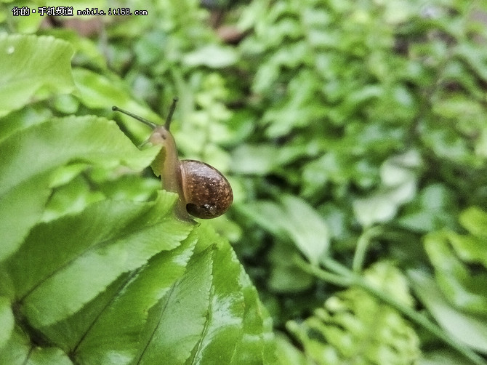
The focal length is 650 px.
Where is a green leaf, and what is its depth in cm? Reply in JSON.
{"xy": [89, 254], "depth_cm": 9.8}
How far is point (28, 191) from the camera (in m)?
0.10
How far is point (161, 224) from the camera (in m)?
0.10
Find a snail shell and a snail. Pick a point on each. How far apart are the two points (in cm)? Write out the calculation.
Snail shell: at (205, 190), depth ≈ 11.7 cm
Snail: at (187, 176), depth ≈ 11.9 cm
Offset across the image ≈ 0.4 cm
Depth offset = 11.9 - 11.7 = 0.2 cm
Total distance = sqrt(offset across the image^2 + depth offset^2) = sqrt(0.4^2 + 0.2^2) = 0.4 cm
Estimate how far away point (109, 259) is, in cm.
9.7
